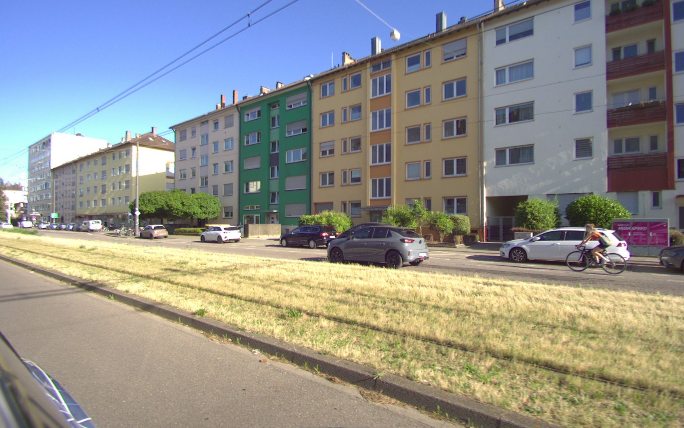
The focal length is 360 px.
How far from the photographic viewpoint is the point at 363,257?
12732 millimetres

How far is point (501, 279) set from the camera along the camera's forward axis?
32.2ft

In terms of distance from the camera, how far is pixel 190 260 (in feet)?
38.9

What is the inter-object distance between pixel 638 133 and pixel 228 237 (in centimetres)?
2858

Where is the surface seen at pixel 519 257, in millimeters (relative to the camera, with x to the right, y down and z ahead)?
(7746, 1835, 15072)

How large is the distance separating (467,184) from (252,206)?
24.9 m

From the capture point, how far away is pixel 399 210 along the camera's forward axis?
27141 millimetres

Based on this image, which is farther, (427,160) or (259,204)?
(259,204)

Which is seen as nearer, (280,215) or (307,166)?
(307,166)

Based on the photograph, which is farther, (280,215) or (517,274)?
(280,215)

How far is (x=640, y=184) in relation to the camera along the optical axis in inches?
780

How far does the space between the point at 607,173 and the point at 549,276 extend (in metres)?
14.4

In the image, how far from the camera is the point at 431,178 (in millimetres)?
27510

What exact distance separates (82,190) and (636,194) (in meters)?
95.1

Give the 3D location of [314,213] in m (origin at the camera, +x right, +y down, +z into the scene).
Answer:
(-2.26, 0.04, 35.38)

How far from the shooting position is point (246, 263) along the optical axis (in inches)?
435

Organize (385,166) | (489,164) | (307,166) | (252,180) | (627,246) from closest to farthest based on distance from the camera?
(627,246), (489,164), (385,166), (307,166), (252,180)

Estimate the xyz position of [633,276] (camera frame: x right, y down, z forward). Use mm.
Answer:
(9131, 1902, 10946)

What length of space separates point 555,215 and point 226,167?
37.1 m

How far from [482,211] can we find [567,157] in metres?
6.02

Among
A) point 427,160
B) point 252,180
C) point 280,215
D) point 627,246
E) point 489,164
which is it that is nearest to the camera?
point 627,246

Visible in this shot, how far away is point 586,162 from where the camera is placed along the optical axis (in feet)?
70.0

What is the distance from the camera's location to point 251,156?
137 feet
